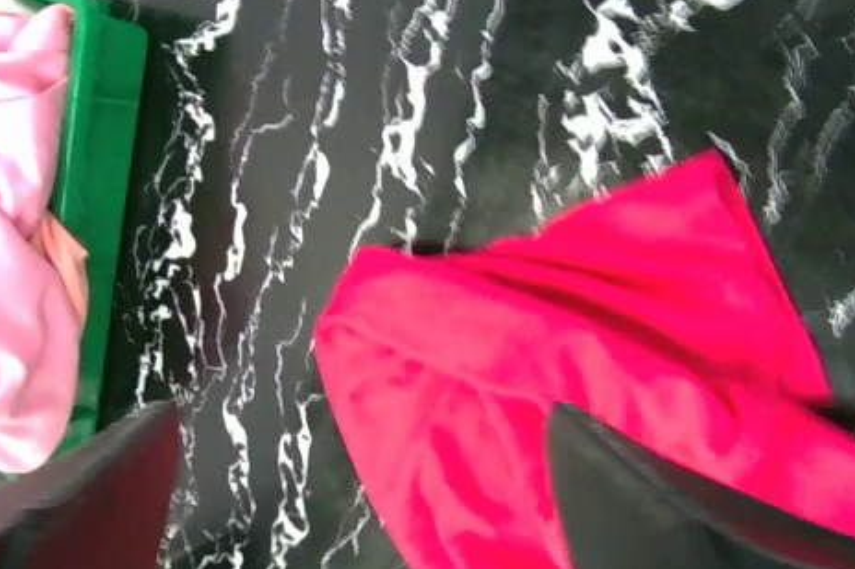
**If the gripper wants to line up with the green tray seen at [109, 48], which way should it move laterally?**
left

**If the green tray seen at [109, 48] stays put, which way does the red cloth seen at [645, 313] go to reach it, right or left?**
left

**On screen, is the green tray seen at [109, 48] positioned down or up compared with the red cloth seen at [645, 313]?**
up

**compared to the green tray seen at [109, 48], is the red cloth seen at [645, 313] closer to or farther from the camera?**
closer

